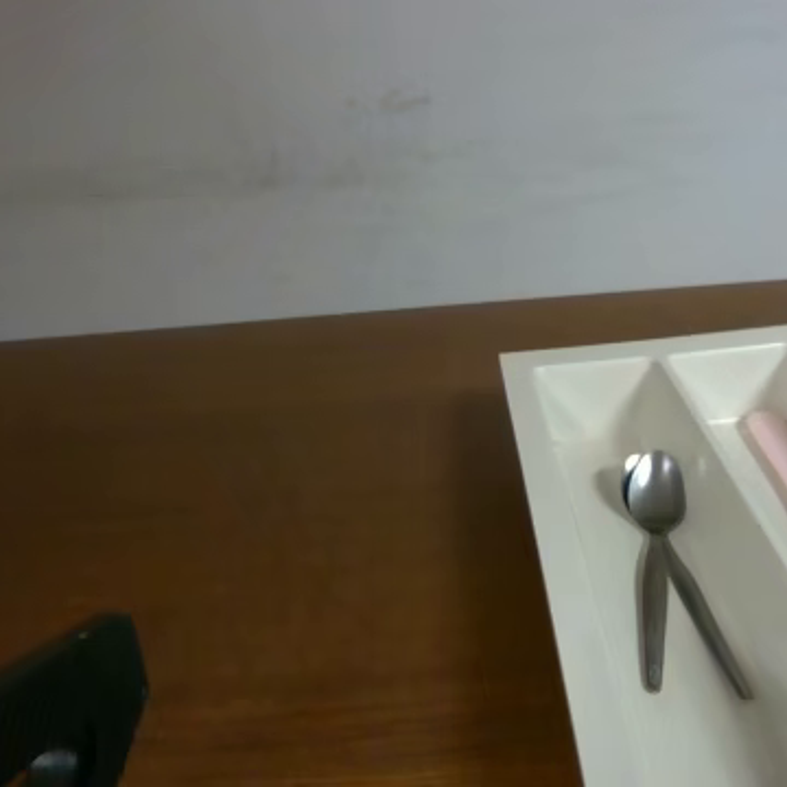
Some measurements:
Relative to the jaws, the side-to-side position of the spoon located at (652, 482) is 9 cm right.
The gripper's remaining advance to be level with the spoon located at (652, 482) is 23 cm.
